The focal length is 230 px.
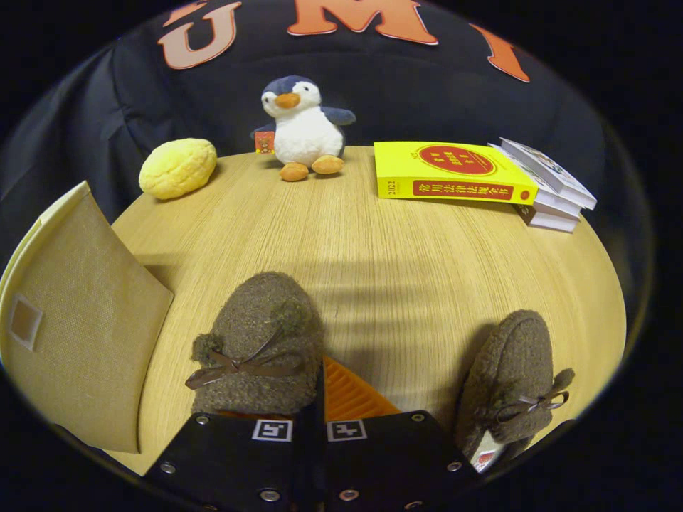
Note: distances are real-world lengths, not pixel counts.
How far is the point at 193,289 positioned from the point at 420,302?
237mm

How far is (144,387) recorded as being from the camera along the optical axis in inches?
4.89

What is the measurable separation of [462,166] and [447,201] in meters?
0.075

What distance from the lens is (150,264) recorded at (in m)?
0.241

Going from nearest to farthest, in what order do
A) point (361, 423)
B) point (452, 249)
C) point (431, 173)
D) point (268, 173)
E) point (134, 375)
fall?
point (361, 423), point (134, 375), point (452, 249), point (431, 173), point (268, 173)

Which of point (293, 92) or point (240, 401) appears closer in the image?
point (240, 401)

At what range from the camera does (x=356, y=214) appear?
1.016 ft

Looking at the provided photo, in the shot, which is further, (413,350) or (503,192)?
(503,192)

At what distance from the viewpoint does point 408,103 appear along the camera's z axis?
17.79 inches

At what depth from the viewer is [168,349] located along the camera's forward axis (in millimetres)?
161

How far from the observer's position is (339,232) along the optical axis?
0.928ft

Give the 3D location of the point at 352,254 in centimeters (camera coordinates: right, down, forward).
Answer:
(1.2, -0.2, 25.6)

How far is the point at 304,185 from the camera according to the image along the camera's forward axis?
1.214 ft

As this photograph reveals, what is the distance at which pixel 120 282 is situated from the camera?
4.99 inches

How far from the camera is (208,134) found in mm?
573

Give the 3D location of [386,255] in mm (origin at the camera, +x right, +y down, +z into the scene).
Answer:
(50, -1, 254)

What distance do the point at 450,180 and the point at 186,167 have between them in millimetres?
437

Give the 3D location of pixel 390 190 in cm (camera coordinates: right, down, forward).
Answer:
(7.3, -10.9, 32.6)

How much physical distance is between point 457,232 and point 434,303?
0.133m

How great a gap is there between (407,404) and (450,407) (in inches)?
1.57

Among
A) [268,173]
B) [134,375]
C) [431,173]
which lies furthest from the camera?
[268,173]

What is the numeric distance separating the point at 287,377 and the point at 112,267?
0.167m

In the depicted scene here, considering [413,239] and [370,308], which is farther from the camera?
[413,239]
